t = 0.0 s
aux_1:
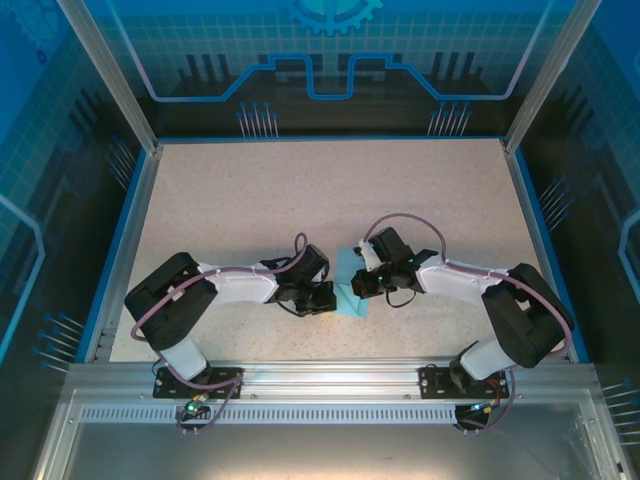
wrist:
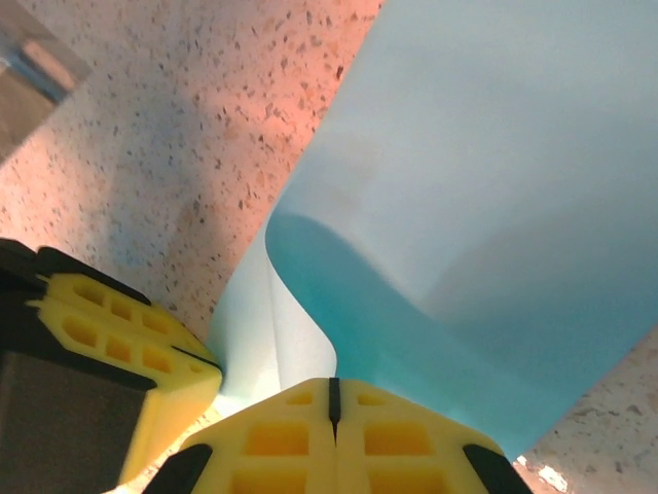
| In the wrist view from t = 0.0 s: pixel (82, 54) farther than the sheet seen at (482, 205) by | 7.2 centimetres |
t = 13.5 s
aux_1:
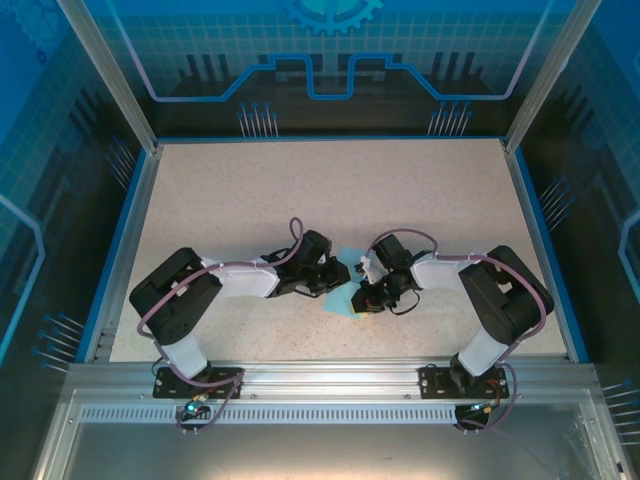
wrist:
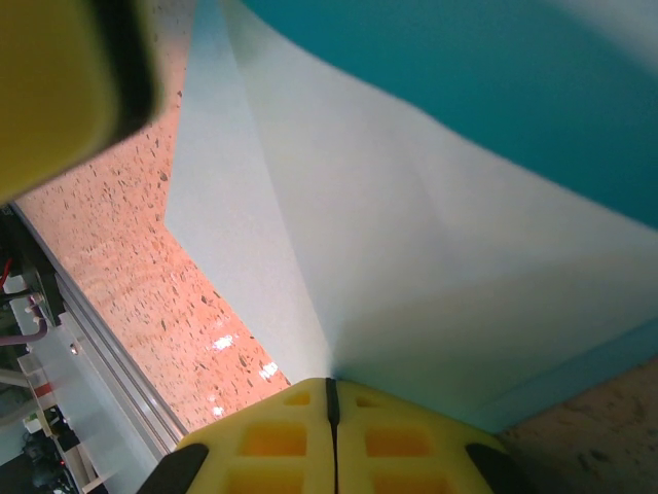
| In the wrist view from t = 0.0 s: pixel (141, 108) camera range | 15.7 centimetres |
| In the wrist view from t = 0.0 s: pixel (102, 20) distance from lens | 16.5 centimetres |
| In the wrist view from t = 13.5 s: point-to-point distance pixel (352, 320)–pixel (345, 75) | 4.5 centimetres |
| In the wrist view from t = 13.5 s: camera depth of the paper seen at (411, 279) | 6.7 centimetres |
